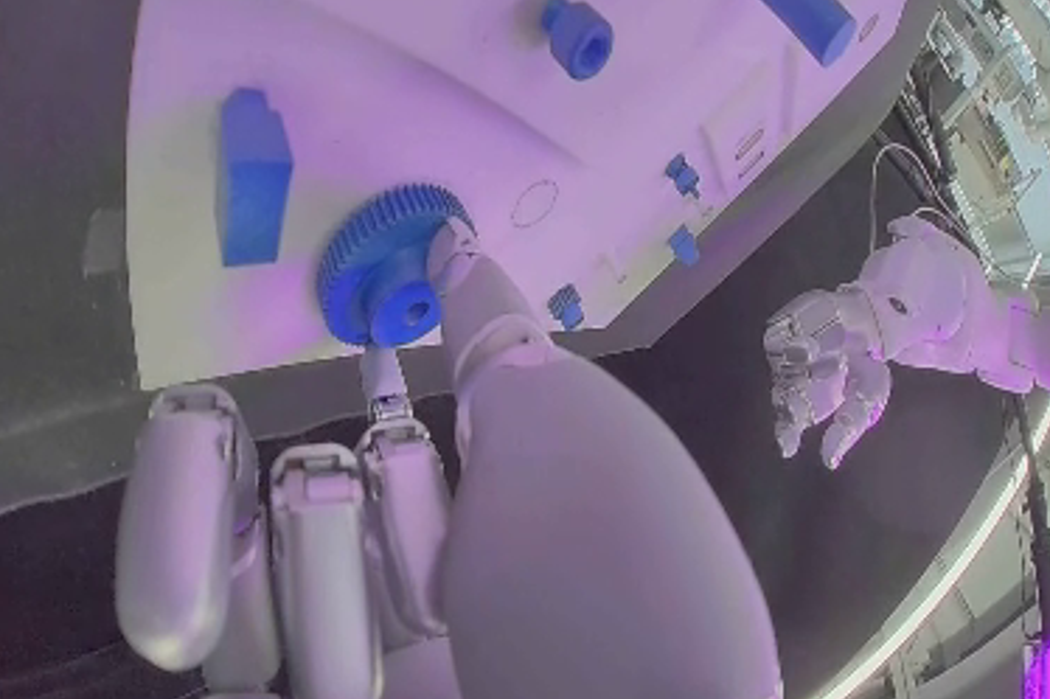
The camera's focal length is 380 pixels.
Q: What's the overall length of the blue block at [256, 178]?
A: 1.2 inches
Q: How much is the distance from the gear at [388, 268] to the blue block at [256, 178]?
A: 2.4 inches
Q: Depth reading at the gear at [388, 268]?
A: 4.5 inches
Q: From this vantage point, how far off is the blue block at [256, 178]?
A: 2.2 inches
